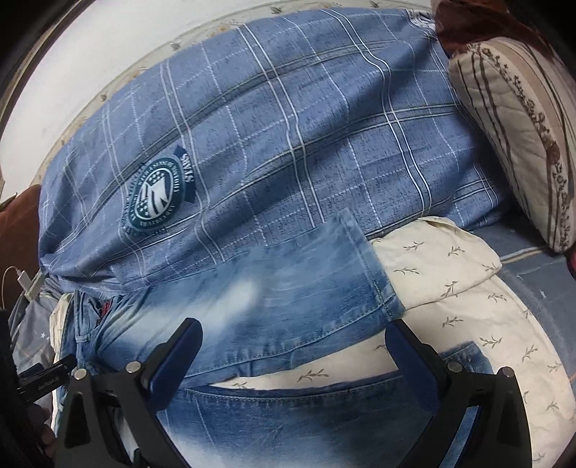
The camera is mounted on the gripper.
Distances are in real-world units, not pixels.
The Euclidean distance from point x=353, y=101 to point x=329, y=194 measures 13.4 centimeters.
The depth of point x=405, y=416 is 11.2 centimeters.
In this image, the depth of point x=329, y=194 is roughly 28.1 centimeters.
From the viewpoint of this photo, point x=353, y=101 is 23.2 centimeters away.
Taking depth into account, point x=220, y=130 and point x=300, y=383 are 33.1 centimeters apart.
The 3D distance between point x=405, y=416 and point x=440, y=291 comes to 12.1 centimeters.
